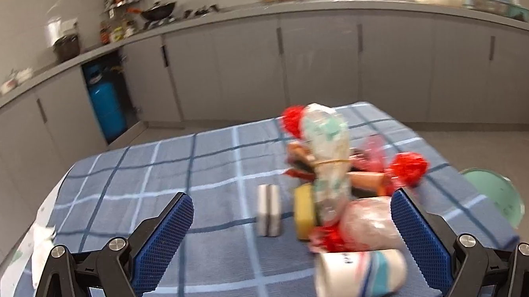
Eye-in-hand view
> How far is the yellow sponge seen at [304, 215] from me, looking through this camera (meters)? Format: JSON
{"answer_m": 0.286}
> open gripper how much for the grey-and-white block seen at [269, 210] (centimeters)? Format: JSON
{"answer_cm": 3.1}
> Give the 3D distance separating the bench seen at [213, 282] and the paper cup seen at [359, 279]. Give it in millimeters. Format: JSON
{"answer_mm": 177}
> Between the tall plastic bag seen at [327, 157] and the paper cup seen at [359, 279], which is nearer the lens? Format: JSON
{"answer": "paper cup"}
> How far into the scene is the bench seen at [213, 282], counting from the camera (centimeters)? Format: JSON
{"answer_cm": 24.8}
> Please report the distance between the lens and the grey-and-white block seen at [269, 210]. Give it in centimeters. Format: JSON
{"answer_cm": 29.7}
